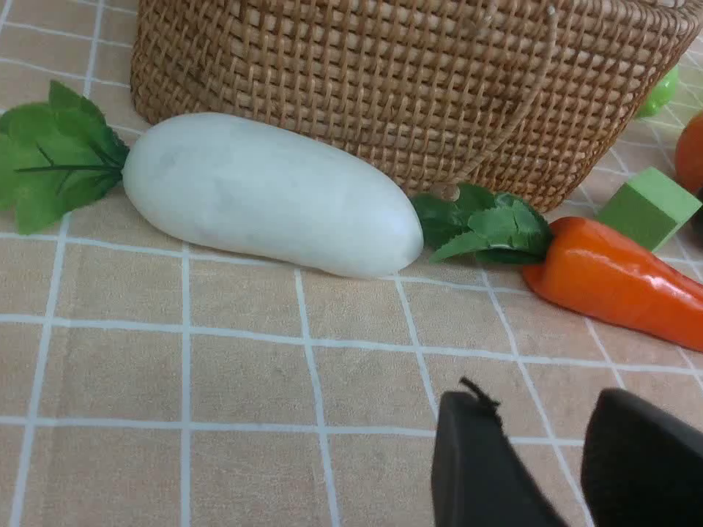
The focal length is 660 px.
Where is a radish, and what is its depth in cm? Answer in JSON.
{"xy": [269, 195], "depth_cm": 26.8}
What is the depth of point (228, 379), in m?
0.251
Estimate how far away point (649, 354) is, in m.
0.341
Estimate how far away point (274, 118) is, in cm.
29.3
